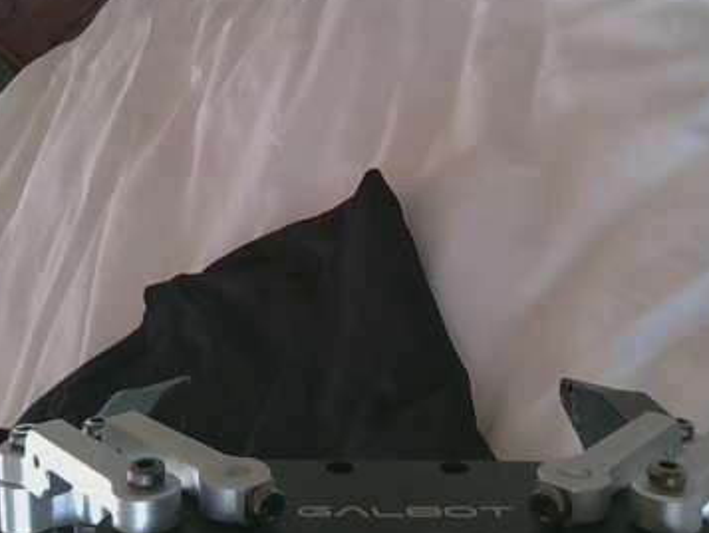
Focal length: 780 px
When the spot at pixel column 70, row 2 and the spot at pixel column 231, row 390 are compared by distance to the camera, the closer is the spot at pixel column 231, row 390.
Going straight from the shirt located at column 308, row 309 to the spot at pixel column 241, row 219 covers 125 mm.
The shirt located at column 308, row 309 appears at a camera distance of 383 mm.
